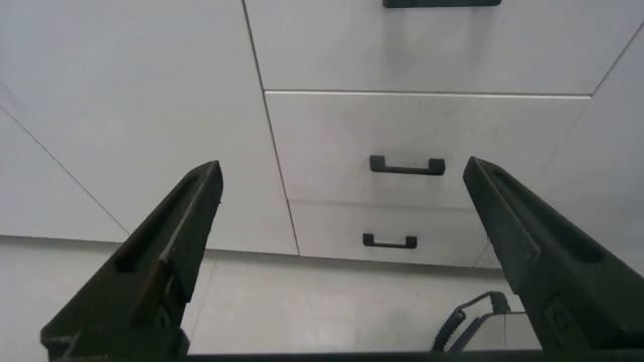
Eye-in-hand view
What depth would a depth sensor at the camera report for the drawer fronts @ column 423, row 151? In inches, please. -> 17 inches, roughly.
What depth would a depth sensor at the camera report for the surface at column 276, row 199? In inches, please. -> 21 inches, roughly.
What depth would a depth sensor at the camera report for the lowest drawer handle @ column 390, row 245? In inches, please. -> 24 inches, roughly.
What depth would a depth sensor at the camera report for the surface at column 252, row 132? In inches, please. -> 17 inches, roughly.
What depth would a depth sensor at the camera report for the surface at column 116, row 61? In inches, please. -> 14 inches, roughly.
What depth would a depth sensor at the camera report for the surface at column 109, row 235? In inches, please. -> 27 inches, roughly.
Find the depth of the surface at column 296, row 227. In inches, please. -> Approximately 24 inches.
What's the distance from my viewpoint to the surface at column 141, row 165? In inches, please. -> Depth: 19 inches.
